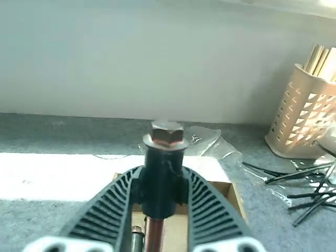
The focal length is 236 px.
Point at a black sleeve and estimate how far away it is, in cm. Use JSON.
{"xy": [162, 184], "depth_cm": 11.2}
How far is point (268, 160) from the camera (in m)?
0.43
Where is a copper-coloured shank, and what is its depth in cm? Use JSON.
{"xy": [155, 233], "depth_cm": 12.4}
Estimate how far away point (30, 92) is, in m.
0.44
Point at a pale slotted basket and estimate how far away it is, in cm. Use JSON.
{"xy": [305, 121], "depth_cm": 40.6}
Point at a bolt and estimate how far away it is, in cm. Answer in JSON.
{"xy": [166, 134], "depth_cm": 10.7}
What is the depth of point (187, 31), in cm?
41.2
